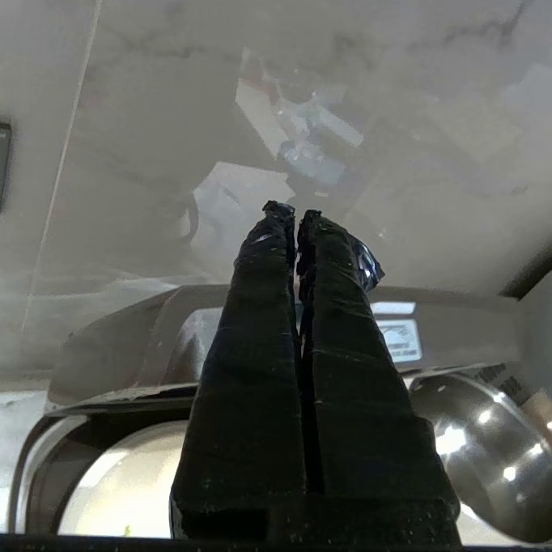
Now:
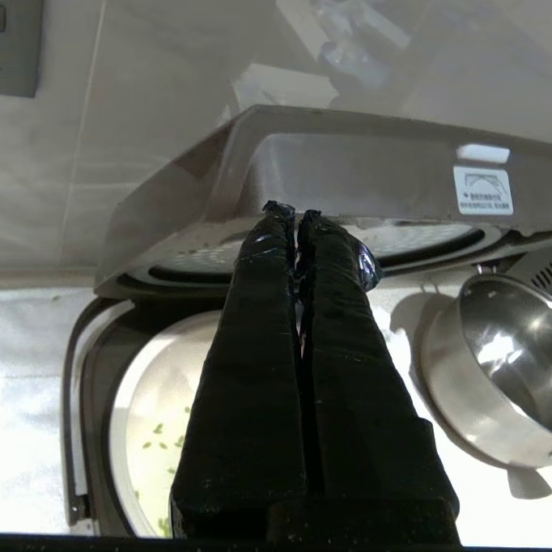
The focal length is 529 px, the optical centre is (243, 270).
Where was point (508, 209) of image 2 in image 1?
[416, 354]
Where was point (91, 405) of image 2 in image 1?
[37, 525]
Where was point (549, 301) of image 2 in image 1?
[495, 395]
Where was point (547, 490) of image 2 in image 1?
out of view
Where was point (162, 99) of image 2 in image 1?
[120, 219]
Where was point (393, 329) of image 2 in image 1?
hidden
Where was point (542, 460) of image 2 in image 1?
out of view
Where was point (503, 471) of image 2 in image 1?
out of view
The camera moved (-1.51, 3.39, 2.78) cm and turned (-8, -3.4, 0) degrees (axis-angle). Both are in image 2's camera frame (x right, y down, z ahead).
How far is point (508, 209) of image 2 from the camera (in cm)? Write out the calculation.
In image 1: (416, 354)
Lens distortion: small
Corrected for the turn = (416, 354) rotated by (8, 3.4, 0) degrees = (449, 280)
Shift in y = 280 - 209 = 71 px
Pixels from centre = 280 - 270 = 10 px
Depth = (focal length × move down - pixels from centre × move ahead) / shift = (529 × 3.39 - 10 × 2.78) / 71 = (1793.31 - 27.8) / 71 = 1765.51 / 71 = 24.9 cm
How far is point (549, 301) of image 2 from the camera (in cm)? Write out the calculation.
In image 1: (495, 395)
Lens distortion: small
Corrected for the turn = (495, 395) rotated by (8, 3.4, 0) degrees = (528, 322)
Shift in x = 528 - 549 = -21 px
Pixels from centre = 528 - 243 = 285 px
Depth = (focal length × move right - pixels from centre × move ahead) / shift = (529 × (-1.51) - 285 × 2.78) / (-21) = (-798.79 - 792.3) / (-21) = -1591.09 / (-21) = 75.8 cm
